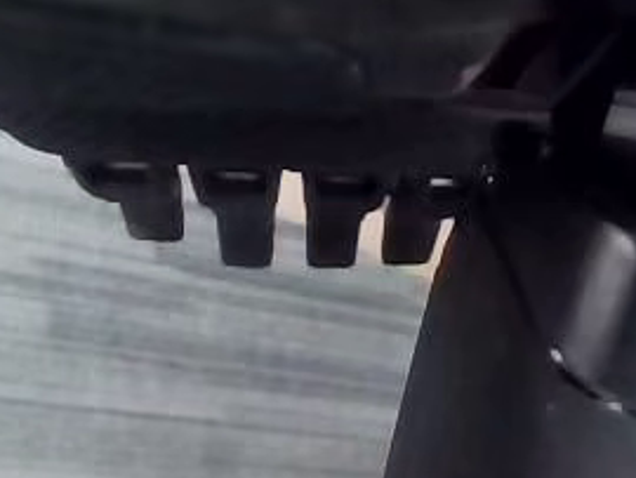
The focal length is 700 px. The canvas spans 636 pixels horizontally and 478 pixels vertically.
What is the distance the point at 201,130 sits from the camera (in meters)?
0.093

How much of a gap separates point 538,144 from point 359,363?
2.025 feet

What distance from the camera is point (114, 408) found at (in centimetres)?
56.4

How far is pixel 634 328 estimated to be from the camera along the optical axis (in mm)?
36

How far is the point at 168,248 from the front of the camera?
634 mm

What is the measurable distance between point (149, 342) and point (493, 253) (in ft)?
1.901

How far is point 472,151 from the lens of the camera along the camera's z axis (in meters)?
0.101

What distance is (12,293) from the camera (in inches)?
22.62

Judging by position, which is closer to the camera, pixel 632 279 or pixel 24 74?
pixel 632 279

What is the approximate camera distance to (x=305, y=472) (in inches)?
23.46

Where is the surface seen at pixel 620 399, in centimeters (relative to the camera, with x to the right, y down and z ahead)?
(1.6, 0.9, 3.7)

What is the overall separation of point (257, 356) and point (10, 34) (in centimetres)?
58.4

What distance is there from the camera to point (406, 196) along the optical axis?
132 millimetres

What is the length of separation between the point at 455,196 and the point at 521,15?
0.083 metres

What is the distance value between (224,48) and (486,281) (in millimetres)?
24

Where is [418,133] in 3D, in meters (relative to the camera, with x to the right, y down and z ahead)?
(0.013, -0.013, 0.095)

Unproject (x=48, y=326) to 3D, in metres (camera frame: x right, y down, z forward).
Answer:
(-0.218, 0.072, 0.574)

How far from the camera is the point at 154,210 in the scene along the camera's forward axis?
16.1 centimetres

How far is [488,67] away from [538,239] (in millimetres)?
19
